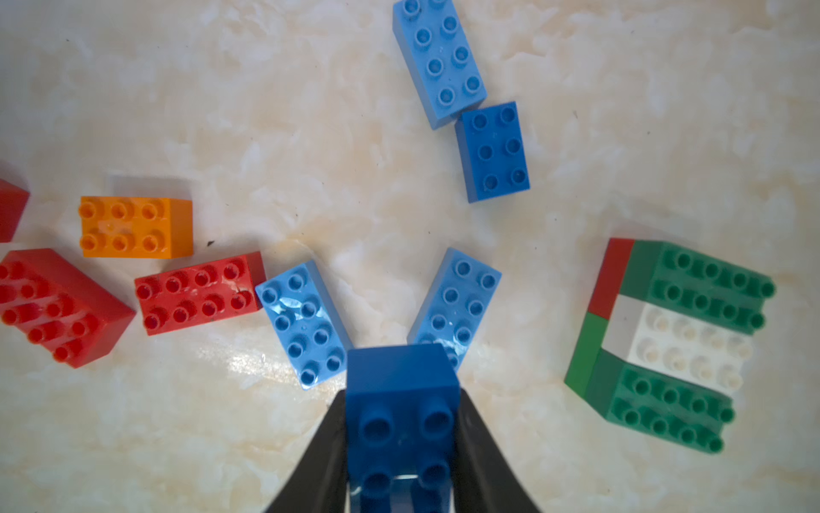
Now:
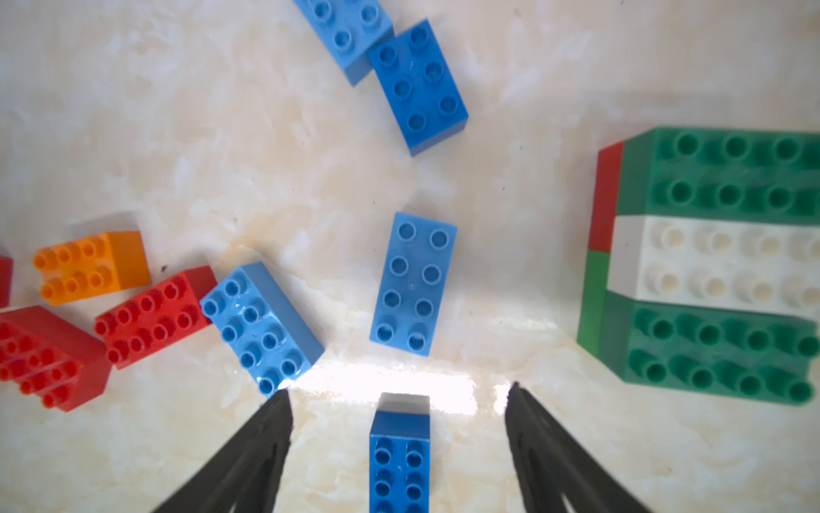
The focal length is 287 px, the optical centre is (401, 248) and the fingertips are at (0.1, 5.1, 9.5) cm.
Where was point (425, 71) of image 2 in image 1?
[507, 144]
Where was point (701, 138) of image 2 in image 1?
[692, 258]
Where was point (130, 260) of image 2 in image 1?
[181, 229]
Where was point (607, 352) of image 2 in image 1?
[593, 396]
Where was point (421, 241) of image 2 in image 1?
[473, 280]
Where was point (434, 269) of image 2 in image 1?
[479, 305]
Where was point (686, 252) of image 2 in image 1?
[667, 336]
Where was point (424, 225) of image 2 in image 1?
[478, 267]
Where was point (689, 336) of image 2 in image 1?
[657, 395]
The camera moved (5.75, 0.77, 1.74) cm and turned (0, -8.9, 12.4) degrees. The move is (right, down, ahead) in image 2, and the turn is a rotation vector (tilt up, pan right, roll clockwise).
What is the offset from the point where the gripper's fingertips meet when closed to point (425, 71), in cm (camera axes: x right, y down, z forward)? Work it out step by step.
Match in image 1: (507, 144)
Lens distortion: small
Corrected for the turn = (507, 144) rotated by (0, 8.9, -12.4) degrees = (533, 110)
Parallax in x = 533 − 425 = 108 px
Pixels from centre = 533 − 401 = 132 px
Depth = (focal length × move right − pixels from centre × move ahead) ÷ parallax = (287 × 5.75 − 132 × 1.74) ÷ 108 = (1650.25 − 229.68) ÷ 108 = 1420.57 ÷ 108 = 13.2 cm
Right of the camera ≈ 1.1 cm
Down from the camera ≈ -7.6 cm
From the fingertips = (right, down, depth) − fingertips = (1.1, -7.6, 13.2) − (0.1, 5.1, 9.5) = (1.0, -12.7, 3.7) cm
If I closed now, would that point be between the fingertips? no
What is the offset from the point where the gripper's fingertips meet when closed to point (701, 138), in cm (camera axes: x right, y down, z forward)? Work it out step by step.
Match in image 1: (692, 258)
Lens distortion: small
Corrected for the turn = (692, 258) rotated by (0, 8.9, -12.4) degrees = (794, 179)
Parallax in x = 794 − 701 = 93 px
Pixels from centre = 794 − 401 = 393 px
Depth = (focal length × move right − pixels from centre × move ahead) ÷ parallax = (287 × 5.75 − 393 × 1.74) ÷ 93 = (1650.25 − 683.82) ÷ 93 = 966.43 ÷ 93 = 10.4 cm
Right of the camera ≈ 10.9 cm
Down from the camera ≈ -3.7 cm
From the fingertips = (right, down, depth) − fingertips = (10.9, -3.7, 10.4) − (0.1, 5.1, 9.5) = (10.8, -8.8, 0.9) cm
If I closed now, would that point be between the fingertips? no
